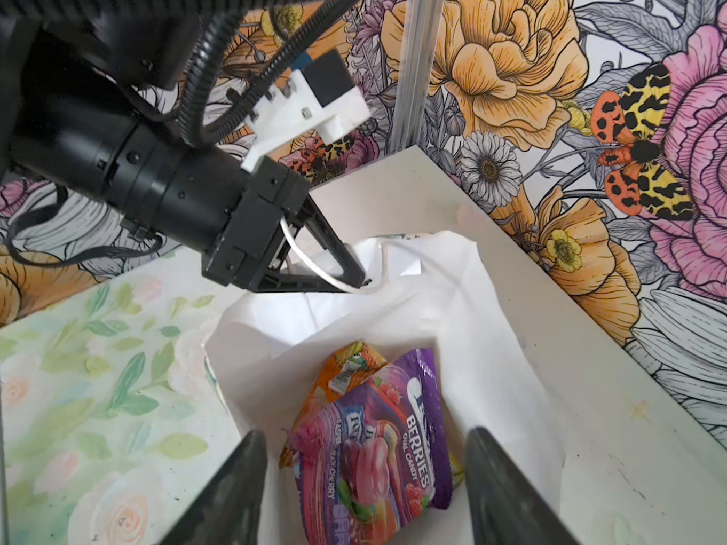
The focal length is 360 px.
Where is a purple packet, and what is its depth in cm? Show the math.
Position in the image: (371, 445)
Opposite edges: (298, 462), (446, 439)
Size in pixels = sqrt((446 - 298)^2 + (462 - 439)^2) = 150 px
Real size: about 12.3 cm
Depth = focal length * real size / size in pixels = 360 * 12.3 / 150 = 29.5 cm
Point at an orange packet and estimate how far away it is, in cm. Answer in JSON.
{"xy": [357, 361], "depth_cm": 31.8}
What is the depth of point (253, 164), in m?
0.20
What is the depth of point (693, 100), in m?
0.34
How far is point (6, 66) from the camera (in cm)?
12.9
